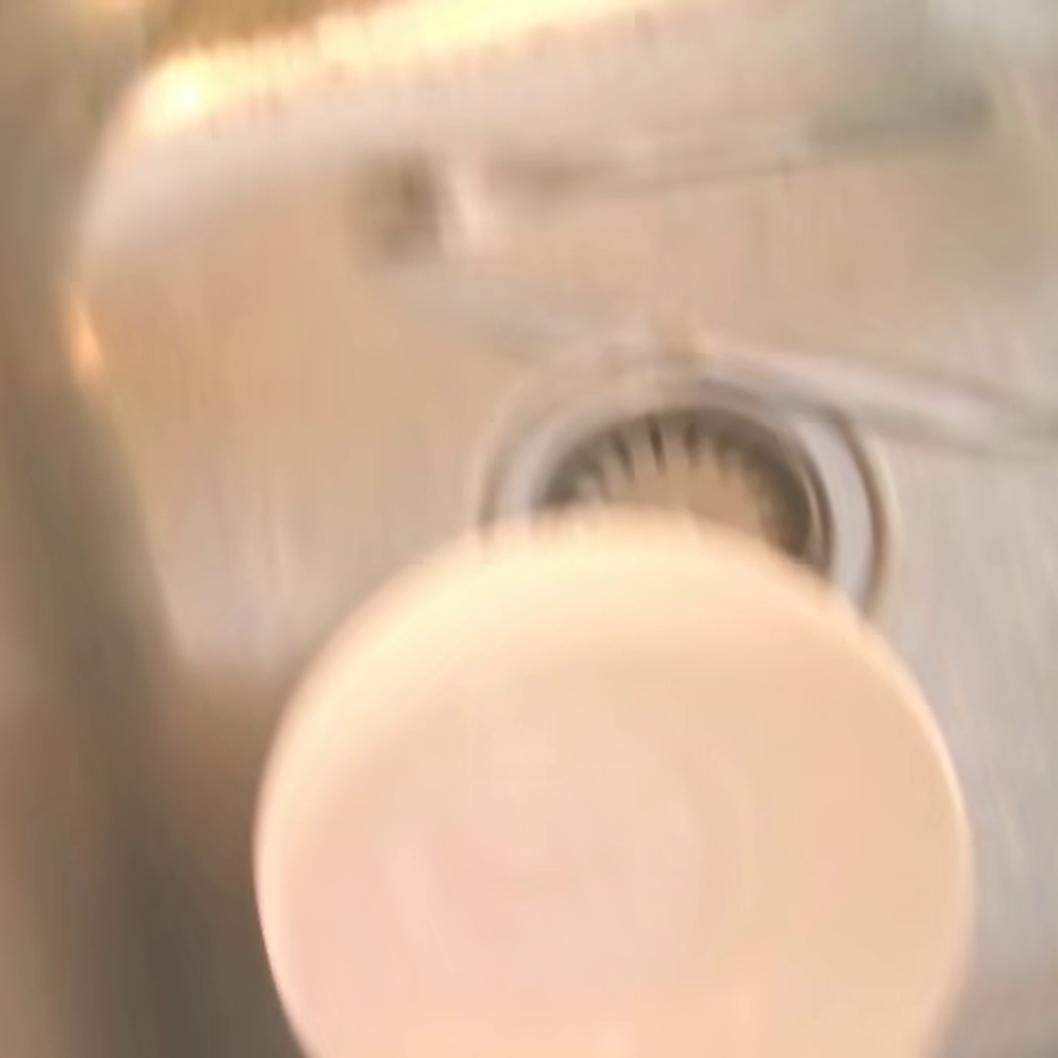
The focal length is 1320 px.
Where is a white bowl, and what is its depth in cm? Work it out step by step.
Location: (609, 792)
Endpoints: (265, 786), (955, 786)
Size in the image = 955 - 265 = 690 px
Physical size: about 15.3 cm
Distance = focal length * physical size / size in the image = 1320 * 15.3 / 690 = 29.3 cm
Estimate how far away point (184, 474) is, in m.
0.395
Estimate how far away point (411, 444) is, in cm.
39.8
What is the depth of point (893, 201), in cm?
40.5
